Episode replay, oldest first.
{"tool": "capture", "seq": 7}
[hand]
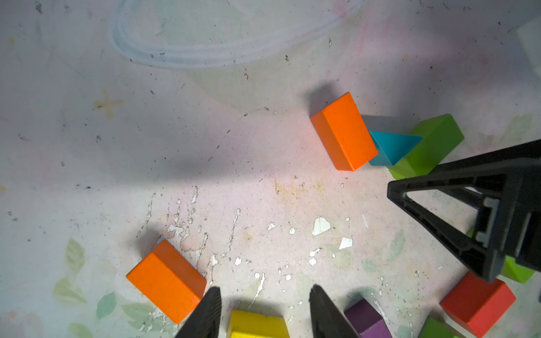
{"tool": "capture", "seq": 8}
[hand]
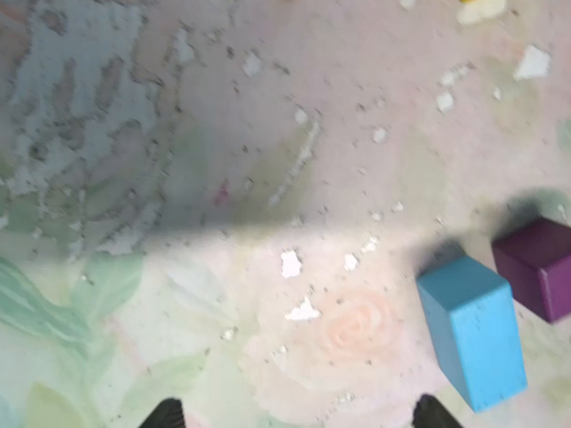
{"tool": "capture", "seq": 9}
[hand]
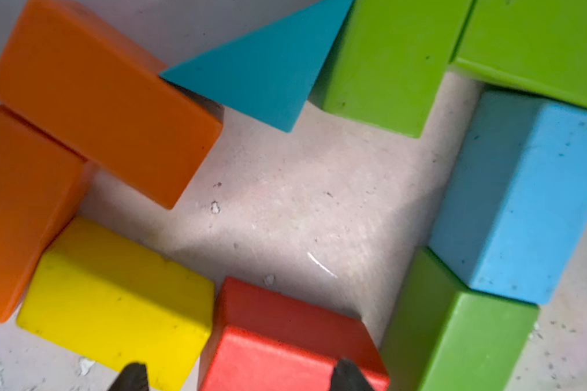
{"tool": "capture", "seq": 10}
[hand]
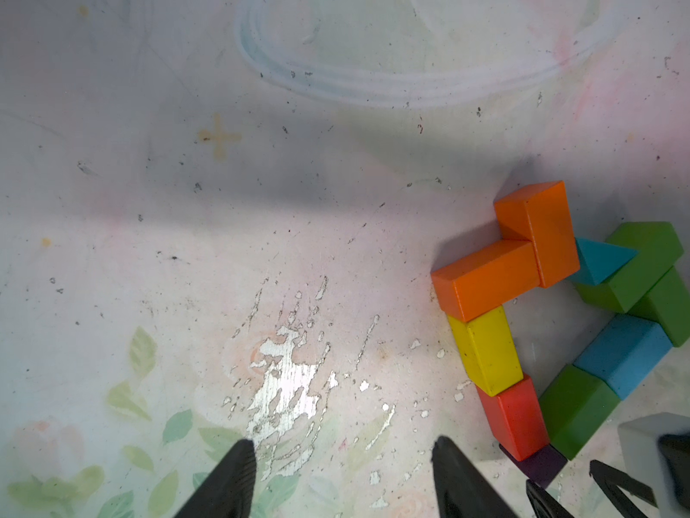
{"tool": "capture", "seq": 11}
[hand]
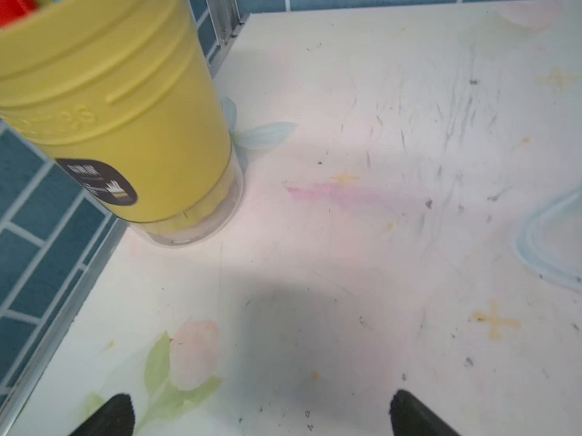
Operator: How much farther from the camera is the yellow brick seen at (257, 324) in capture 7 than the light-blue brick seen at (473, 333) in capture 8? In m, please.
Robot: 0.043 m.
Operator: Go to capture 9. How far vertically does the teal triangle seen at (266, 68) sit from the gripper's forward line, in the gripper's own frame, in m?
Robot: 0.057 m up.
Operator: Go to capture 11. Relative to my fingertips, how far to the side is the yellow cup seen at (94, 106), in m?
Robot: 0.076 m left.
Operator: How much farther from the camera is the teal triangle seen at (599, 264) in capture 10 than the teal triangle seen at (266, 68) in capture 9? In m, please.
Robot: 0.098 m.
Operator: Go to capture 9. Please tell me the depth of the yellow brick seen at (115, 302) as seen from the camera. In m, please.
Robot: ~0.122 m.
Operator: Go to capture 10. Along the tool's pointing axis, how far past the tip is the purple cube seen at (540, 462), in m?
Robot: ~0.073 m.
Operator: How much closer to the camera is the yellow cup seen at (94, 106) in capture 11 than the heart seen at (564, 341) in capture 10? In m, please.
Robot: 0.126 m.
